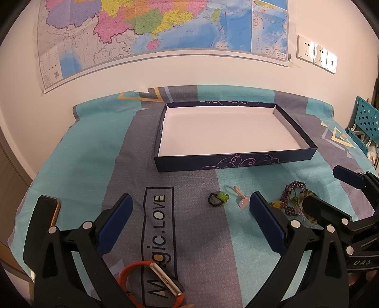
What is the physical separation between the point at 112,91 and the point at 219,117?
0.34 meters

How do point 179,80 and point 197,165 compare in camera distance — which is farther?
point 179,80

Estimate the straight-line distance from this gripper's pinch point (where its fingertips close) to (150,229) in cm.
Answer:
7.6

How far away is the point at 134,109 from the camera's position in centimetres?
40.5

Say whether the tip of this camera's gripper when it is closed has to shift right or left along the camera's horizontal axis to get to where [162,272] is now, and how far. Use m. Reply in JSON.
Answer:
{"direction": "left", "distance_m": 0.025}

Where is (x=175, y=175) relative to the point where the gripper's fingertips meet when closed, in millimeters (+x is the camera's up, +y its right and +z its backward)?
(1, -22, -82)

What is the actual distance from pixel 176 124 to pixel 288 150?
8.90 inches

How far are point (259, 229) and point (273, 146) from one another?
169 millimetres

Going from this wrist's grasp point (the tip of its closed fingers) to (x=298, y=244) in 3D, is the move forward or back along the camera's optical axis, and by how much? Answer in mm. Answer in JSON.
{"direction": "back", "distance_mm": 84}

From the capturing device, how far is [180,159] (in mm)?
200

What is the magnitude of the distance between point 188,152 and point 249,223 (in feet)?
0.48

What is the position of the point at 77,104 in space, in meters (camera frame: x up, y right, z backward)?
(0.171, -0.402, -0.384)

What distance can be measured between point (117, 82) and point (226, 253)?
19.18 inches

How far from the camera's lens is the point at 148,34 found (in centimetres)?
28.6

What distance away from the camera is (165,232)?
0.15 m

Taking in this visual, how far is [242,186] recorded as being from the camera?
0.633ft

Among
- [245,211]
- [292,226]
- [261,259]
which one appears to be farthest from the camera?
[245,211]

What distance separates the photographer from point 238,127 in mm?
299

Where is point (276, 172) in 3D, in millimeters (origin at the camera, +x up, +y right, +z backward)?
(-33, 140, -207)

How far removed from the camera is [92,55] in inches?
11.61

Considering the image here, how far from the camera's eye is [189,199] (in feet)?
0.60

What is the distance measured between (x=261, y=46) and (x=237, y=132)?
11.58 inches

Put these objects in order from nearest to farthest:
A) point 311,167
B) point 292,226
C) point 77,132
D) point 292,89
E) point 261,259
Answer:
point 292,226 → point 261,259 → point 311,167 → point 77,132 → point 292,89

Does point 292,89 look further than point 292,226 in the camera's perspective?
Yes

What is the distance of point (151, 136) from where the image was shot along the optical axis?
0.28 meters

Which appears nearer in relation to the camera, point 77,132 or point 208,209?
point 208,209

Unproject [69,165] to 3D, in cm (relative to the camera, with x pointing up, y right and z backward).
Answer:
(-2.6, -25.3, -22.4)
